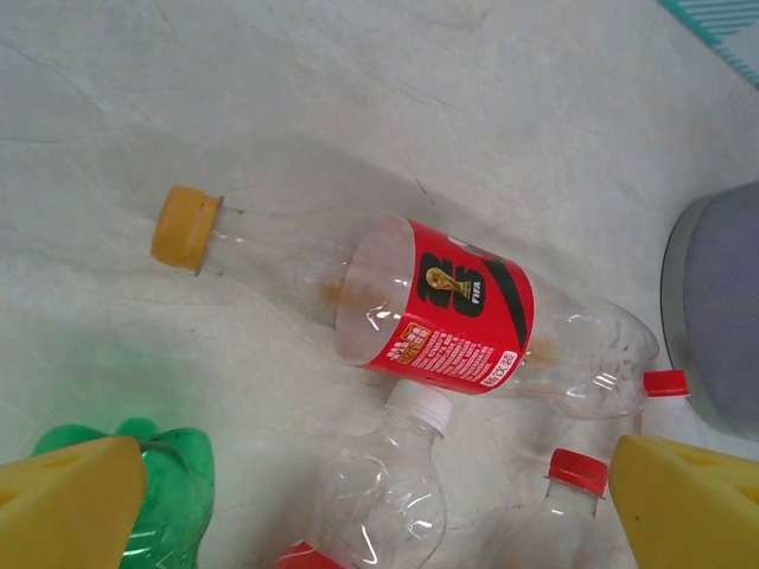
If someone said the camera shows the orange cap at (185, 229) on the gripper's left, would you disagree or agree? Answer in JSON. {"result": "agree"}
After a vertical cut through the gripper's center, which piece, left or right, should I keep to get rid of the green bottle at (179, 486)? Answer in JSON. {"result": "right"}
If you ran np.fliplr on the photo, which side would the green bottle at (179, 486) appear on, right or left? Answer in JSON. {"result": "right"}
